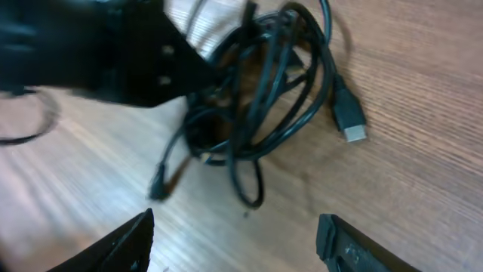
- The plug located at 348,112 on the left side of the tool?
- no
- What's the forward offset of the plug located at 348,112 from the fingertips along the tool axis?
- 10.3 cm
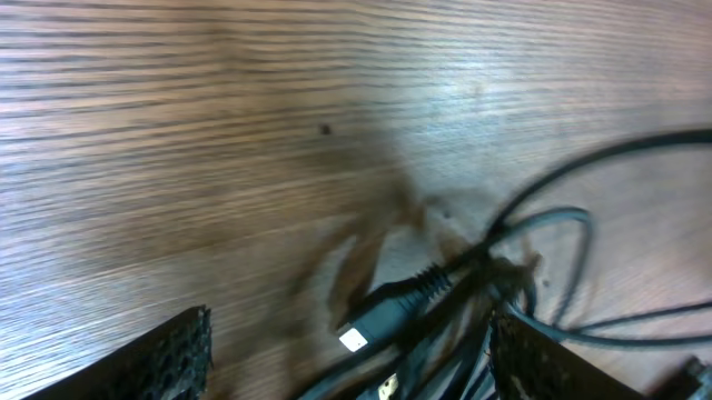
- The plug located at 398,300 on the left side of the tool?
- no
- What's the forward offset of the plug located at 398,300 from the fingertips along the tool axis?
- 4.0 cm
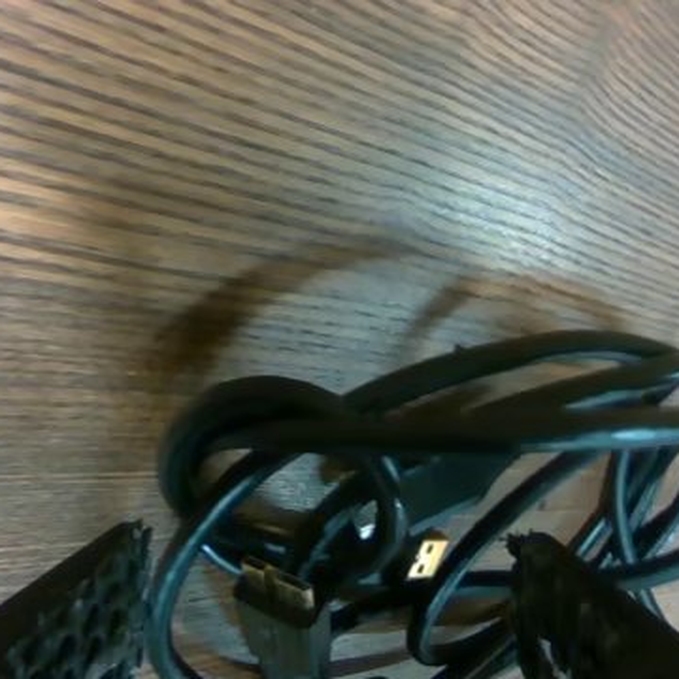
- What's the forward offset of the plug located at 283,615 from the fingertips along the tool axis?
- 0.8 cm
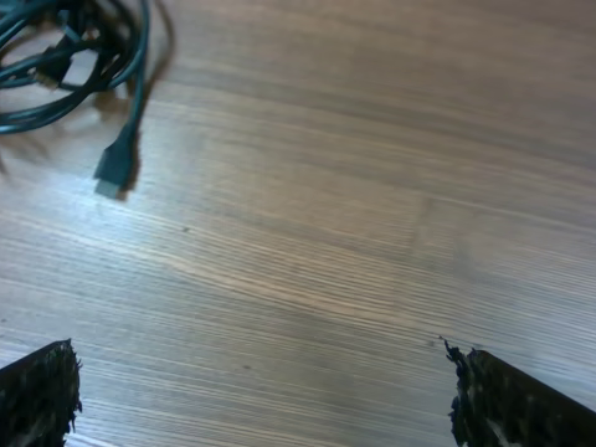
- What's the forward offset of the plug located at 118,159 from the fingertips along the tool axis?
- 19.0 cm
